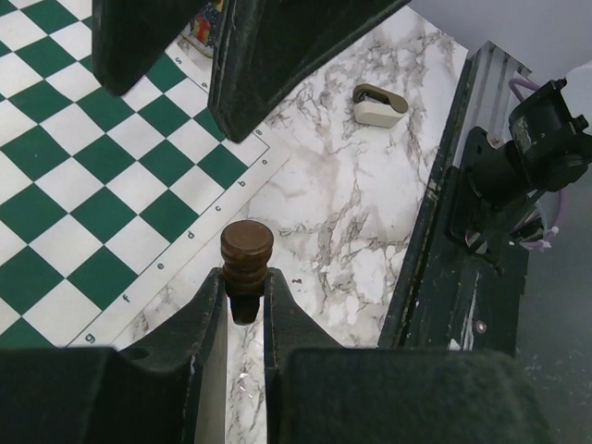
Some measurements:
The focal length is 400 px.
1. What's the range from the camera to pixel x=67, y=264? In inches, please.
11.2 inches.
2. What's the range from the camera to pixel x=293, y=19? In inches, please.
4.2 inches.
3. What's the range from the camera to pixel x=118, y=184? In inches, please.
12.9 inches.
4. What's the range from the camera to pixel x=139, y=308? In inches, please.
11.6 inches.
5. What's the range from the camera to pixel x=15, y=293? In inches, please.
10.3 inches.
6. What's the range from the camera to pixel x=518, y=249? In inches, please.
19.7 inches.
